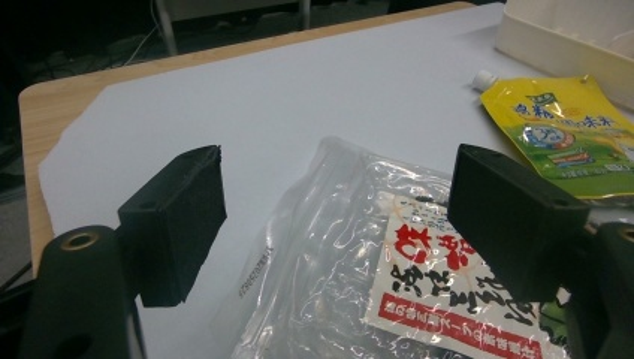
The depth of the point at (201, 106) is 33cm.
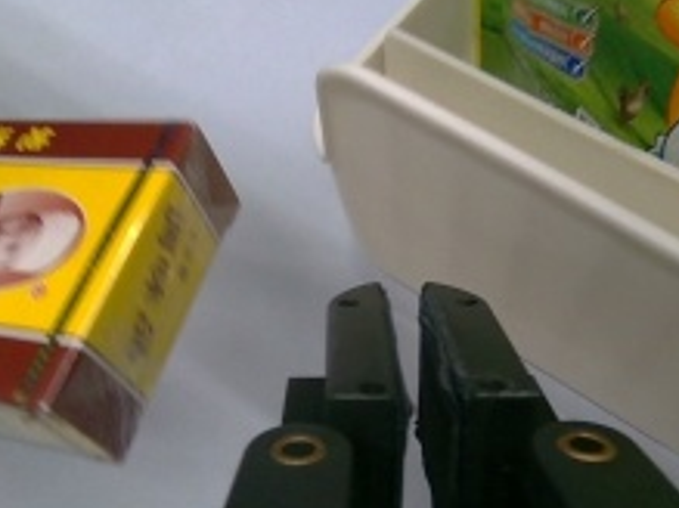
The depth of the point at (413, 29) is 19cm.
